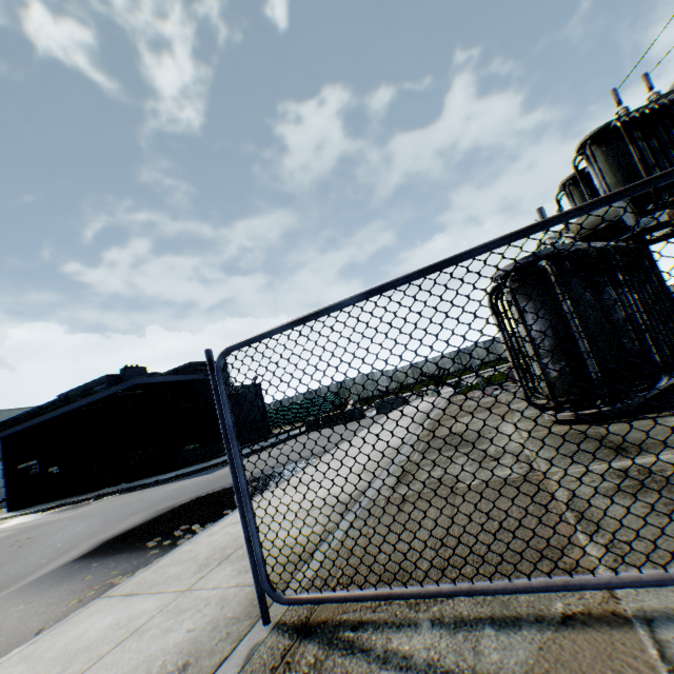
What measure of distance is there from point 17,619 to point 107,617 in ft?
8.50

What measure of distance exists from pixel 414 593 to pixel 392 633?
0.87ft

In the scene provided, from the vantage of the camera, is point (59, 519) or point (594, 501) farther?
point (59, 519)

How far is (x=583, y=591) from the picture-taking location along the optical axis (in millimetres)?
2018

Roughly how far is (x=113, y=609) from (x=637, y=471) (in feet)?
18.5

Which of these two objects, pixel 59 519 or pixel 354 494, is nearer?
pixel 354 494

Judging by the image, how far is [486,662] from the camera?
173cm

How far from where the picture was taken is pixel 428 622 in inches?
83.7

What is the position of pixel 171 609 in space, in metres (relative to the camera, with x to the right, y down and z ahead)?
(-1.60, 2.63, 3.26)

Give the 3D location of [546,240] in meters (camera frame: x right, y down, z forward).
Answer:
(4.09, -1.89, 6.60)

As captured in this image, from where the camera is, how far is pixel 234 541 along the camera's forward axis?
4.67 meters

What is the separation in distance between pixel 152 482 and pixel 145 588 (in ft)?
53.6

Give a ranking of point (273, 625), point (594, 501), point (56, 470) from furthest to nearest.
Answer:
1. point (56, 470)
2. point (594, 501)
3. point (273, 625)

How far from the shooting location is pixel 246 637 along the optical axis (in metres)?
2.49

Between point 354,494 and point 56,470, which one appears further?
point 56,470

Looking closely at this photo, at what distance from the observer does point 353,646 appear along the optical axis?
2111 mm

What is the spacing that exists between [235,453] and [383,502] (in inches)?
103

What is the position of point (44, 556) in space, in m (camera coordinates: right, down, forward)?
(-7.06, 5.30, 8.14)

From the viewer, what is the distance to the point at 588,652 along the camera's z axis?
163 centimetres

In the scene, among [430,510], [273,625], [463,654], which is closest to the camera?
[463,654]

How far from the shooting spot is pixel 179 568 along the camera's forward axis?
14.0 ft

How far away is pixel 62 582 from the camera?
5.71m

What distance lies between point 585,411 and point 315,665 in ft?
18.1
